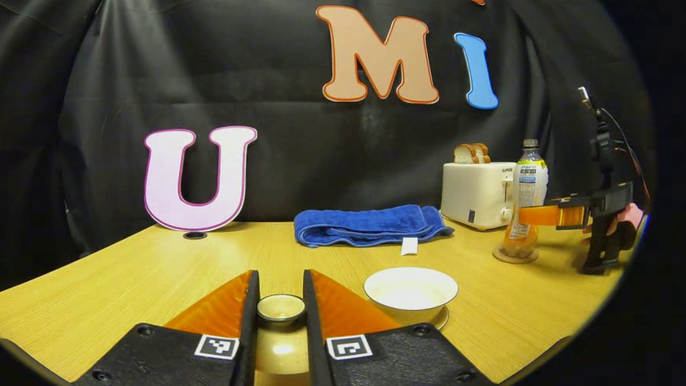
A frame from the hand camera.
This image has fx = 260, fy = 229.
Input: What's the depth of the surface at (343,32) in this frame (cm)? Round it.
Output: 54 centimeters.
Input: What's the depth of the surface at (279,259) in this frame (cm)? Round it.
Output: 39 centimeters.
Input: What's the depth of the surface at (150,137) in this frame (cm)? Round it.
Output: 45 centimeters.
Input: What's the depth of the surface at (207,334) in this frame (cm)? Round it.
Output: 7 centimeters.
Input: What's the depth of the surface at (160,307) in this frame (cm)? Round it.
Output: 19 centimeters.
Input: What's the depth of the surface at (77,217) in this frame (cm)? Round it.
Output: 35 centimeters.
